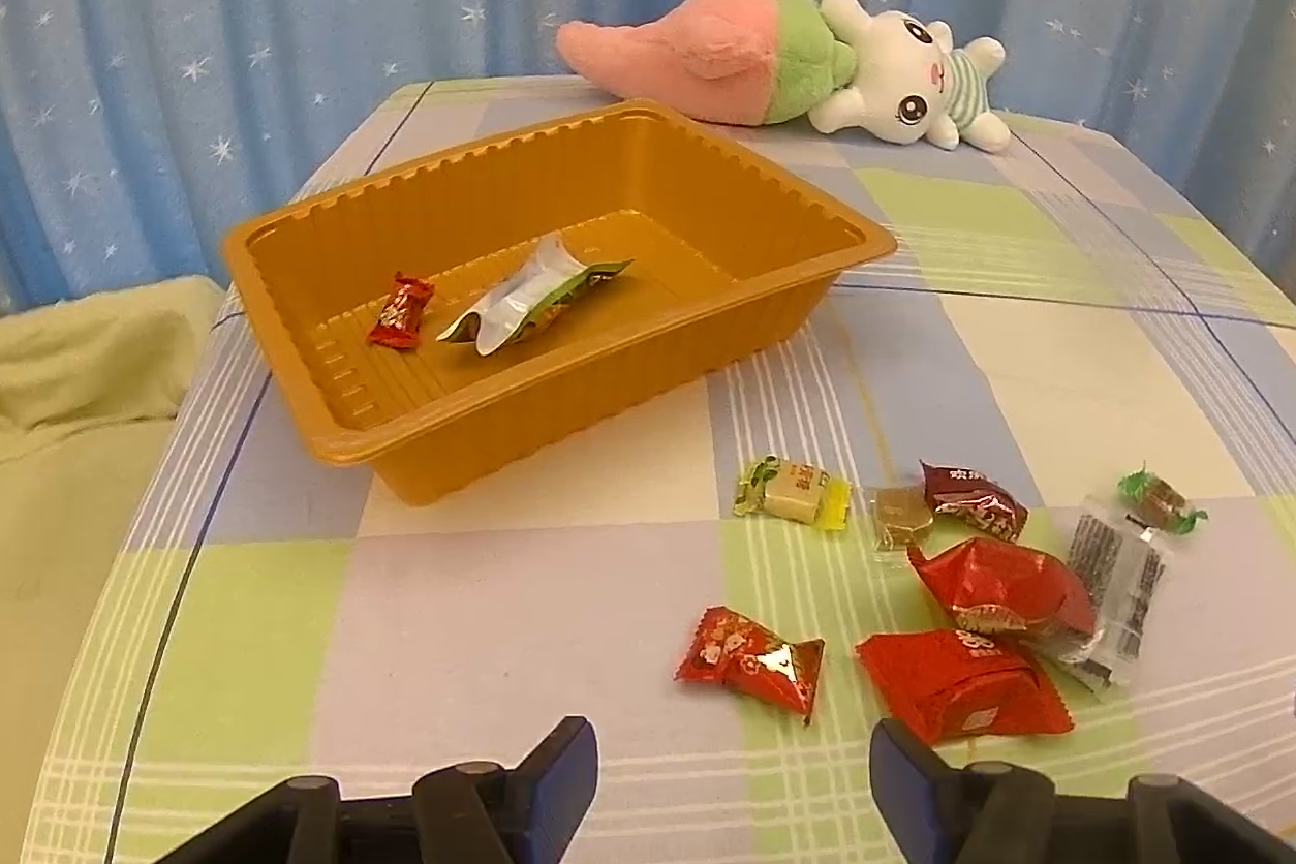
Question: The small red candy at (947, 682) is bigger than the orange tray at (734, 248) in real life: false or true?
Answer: false

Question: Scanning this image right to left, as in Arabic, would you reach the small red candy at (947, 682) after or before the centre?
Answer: before

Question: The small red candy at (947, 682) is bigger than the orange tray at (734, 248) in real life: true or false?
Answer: false

